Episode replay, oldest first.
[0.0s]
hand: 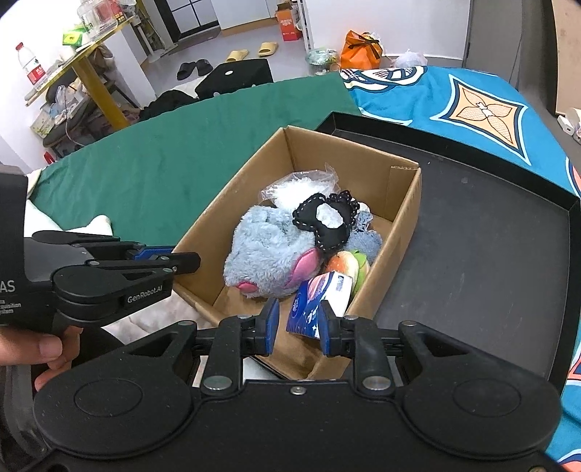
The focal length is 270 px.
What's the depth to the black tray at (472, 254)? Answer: 0.263 m
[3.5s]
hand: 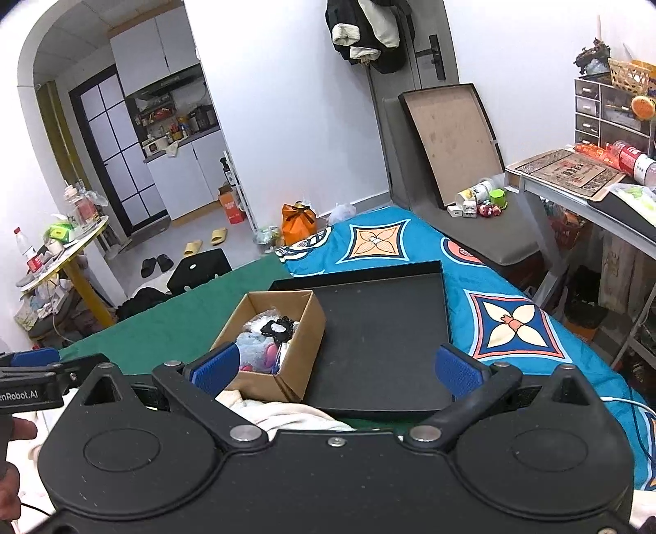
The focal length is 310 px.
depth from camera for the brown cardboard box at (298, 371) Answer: 0.463 m
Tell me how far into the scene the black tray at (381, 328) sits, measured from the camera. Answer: 0.576 m
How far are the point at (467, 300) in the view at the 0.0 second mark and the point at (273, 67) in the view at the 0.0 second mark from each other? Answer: 1.654 m
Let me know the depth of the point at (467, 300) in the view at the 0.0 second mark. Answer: 0.241 m
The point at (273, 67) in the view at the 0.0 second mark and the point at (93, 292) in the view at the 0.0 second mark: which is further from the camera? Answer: The point at (273, 67) in the view at the 0.0 second mark
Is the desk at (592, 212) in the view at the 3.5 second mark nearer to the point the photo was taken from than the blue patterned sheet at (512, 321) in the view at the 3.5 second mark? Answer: Yes
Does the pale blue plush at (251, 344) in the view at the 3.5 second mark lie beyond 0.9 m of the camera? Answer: No
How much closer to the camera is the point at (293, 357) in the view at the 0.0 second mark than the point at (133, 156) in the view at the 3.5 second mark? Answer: 2.360 m
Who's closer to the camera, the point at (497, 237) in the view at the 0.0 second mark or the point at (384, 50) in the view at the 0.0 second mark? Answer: The point at (497, 237) in the view at the 0.0 second mark
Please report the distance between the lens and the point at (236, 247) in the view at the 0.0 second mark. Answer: 0.235 m
